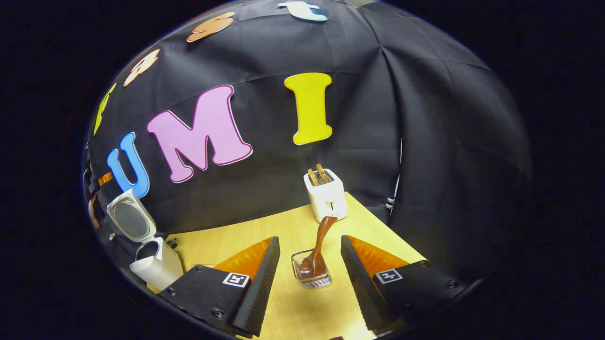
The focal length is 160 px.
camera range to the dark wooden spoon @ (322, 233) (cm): 30.5
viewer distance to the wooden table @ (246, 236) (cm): 55.8
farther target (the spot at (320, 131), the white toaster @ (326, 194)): spot at (320, 131)
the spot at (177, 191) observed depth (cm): 45.4
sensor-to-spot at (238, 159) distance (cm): 49.9
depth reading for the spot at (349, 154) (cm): 64.7
